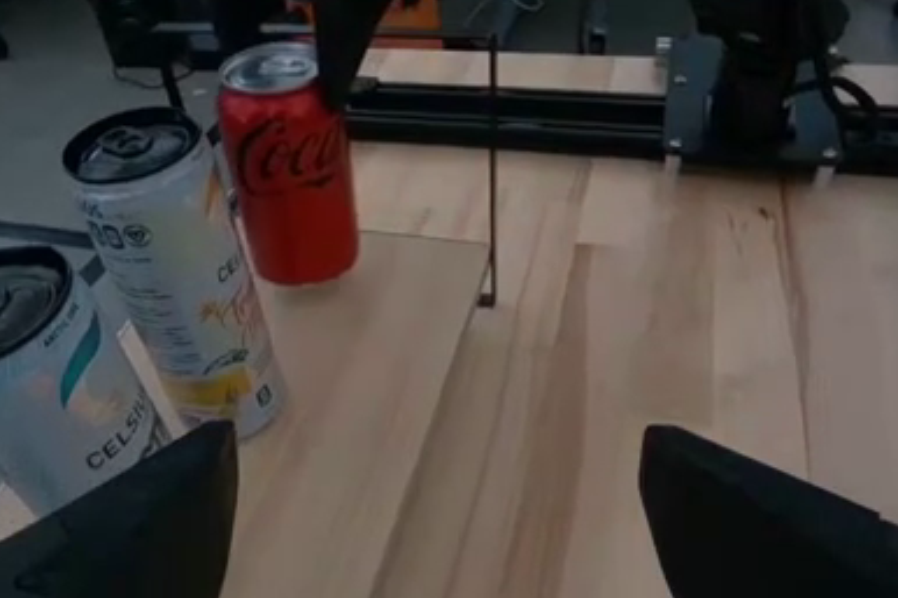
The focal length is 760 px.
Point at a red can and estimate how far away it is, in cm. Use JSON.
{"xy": [287, 168], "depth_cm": 36.9}
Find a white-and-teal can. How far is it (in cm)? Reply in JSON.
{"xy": [31, 371], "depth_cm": 21.9}
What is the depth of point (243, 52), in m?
0.376
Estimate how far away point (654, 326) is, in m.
0.470
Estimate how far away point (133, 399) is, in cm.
26.0
